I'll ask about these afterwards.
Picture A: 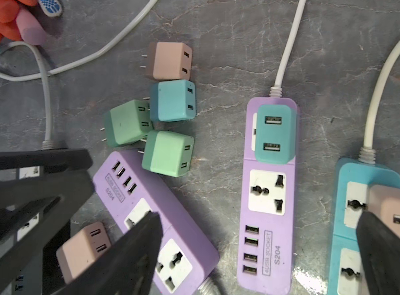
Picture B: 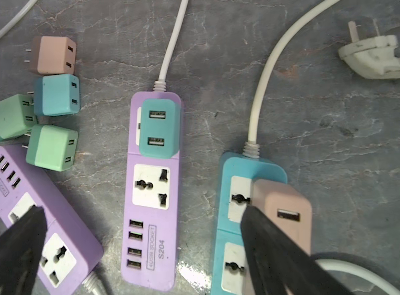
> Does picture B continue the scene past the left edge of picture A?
No
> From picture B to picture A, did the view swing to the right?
No
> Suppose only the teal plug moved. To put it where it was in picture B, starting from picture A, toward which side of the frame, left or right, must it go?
Left
